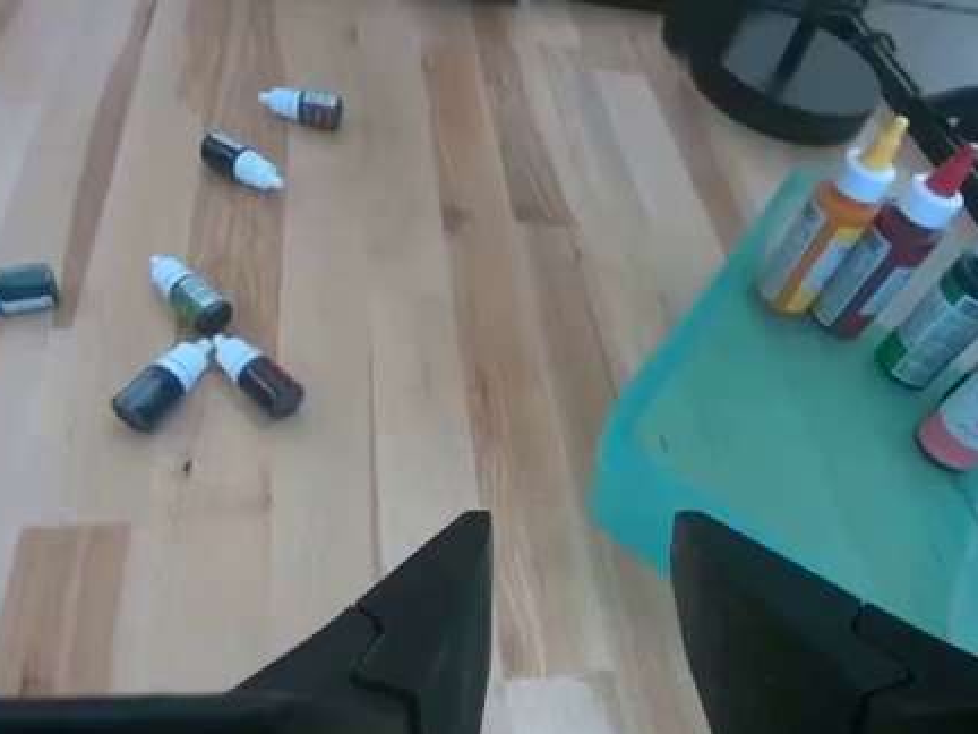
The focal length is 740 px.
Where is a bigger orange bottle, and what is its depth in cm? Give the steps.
Location: (836, 216)
Edge pixels: (770, 304), (907, 120)
Size in pixels = √((907 − 770)² + (304 − 120)²) = 229 px
True size ≈ 11.5 cm
Depth = focal length × true size / size in pixels = 740 × 11.5 / 229 = 37.2 cm
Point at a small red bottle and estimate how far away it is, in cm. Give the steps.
Location: (897, 245)
Edge pixels: (831, 331), (971, 145)
Size in pixels = √((971 − 831)² + (331 − 145)²) = 233 px
True size ≈ 11.7 cm
Depth = focal length × true size / size in pixels = 740 × 11.7 / 233 = 37.2 cm
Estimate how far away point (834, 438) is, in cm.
38.6
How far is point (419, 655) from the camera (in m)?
0.06
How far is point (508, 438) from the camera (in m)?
0.34
